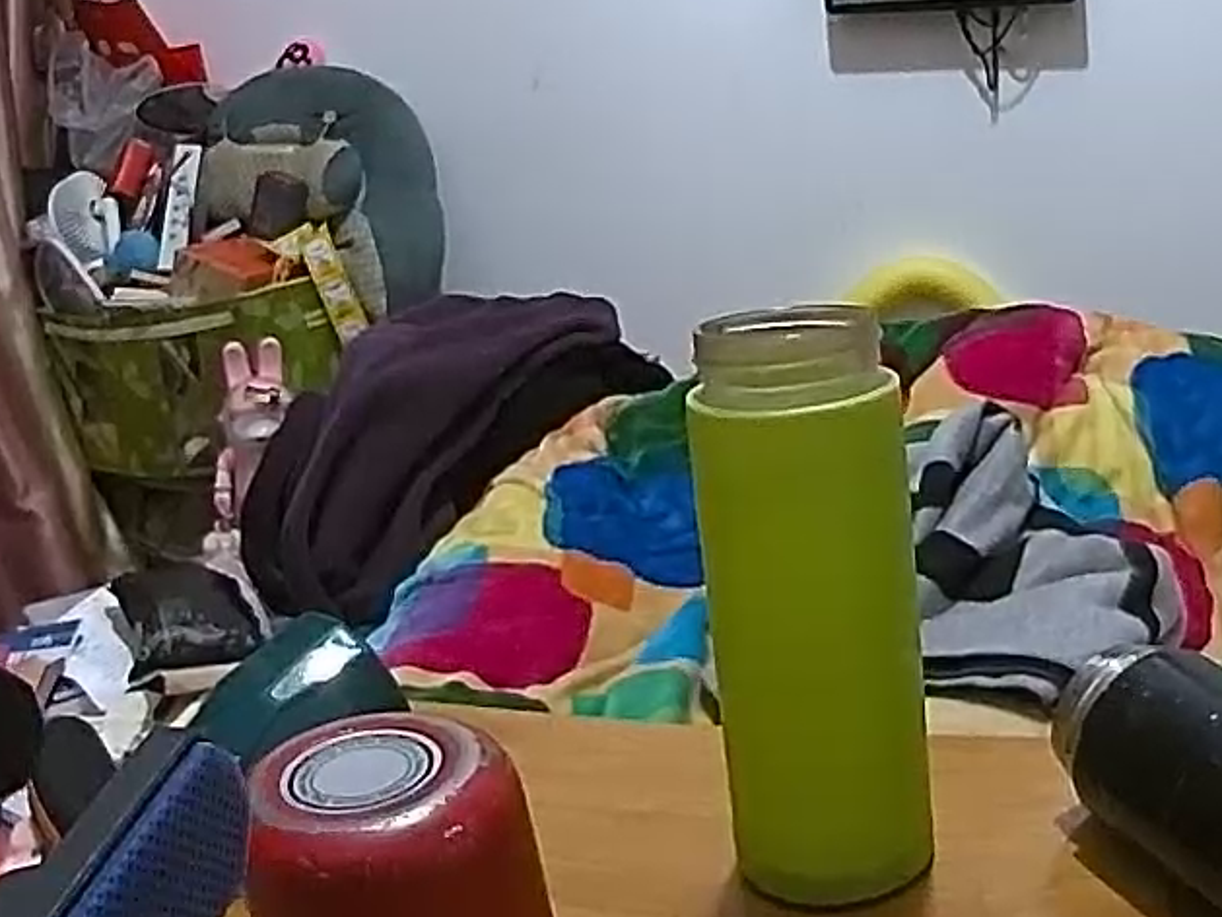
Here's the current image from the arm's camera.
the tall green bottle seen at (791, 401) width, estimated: 0.059 metres
